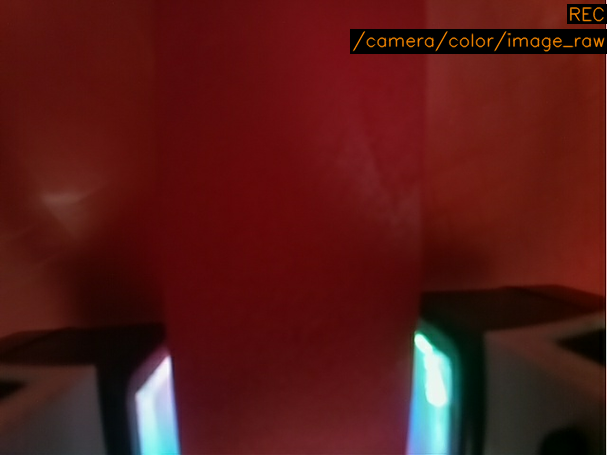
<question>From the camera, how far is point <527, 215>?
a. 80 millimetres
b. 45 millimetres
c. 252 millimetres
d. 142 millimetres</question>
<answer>a</answer>
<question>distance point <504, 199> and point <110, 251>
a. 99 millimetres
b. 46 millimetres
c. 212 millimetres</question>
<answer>a</answer>
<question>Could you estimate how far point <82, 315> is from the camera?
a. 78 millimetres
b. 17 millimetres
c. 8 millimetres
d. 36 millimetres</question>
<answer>a</answer>
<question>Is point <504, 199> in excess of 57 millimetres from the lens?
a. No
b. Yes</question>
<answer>b</answer>
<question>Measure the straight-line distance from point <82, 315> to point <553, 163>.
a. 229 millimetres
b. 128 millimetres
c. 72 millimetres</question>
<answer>b</answer>
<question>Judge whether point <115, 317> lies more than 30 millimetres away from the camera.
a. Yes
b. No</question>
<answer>a</answer>
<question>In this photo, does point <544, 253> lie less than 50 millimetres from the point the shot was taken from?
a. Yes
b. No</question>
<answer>b</answer>
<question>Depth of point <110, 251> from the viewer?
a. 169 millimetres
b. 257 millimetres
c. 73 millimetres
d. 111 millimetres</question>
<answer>c</answer>
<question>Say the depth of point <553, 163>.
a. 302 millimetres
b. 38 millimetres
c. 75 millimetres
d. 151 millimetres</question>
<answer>c</answer>
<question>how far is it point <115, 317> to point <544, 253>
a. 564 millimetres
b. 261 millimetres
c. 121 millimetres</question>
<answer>c</answer>
